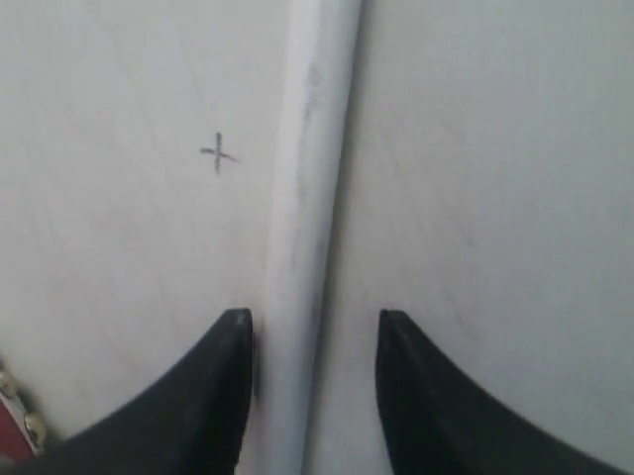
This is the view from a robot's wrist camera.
My fingers reach the small pencilled cross at (217, 153) once I move 25 mm left, 45 mm up and 11 mm forward.
